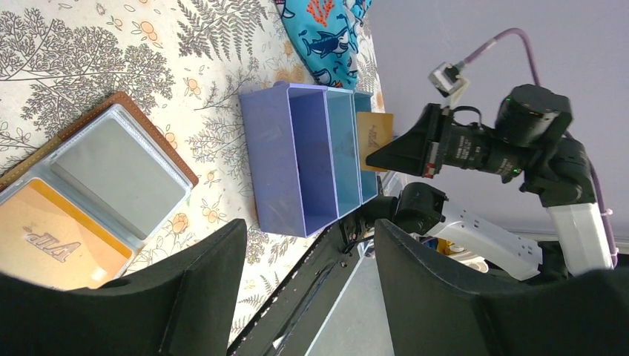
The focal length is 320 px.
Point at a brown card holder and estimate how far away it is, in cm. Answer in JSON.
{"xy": [121, 99], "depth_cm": 25.0}
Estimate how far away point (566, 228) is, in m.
0.446
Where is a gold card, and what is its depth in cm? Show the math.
Position in the image: (374, 122)
Edges: (357, 141), (388, 142)
Apparent size = sqrt((388 - 357)^2 + (142 - 141)^2) = 31 px
Actual size ≈ 4.5 cm
Distance from the camera = focal length * actual size / apparent size = 320 * 4.5 / 31 = 46.5 cm
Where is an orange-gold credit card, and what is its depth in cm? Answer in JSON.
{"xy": [61, 254], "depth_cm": 21.2}
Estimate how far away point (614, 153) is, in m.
0.652
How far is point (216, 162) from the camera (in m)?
0.339
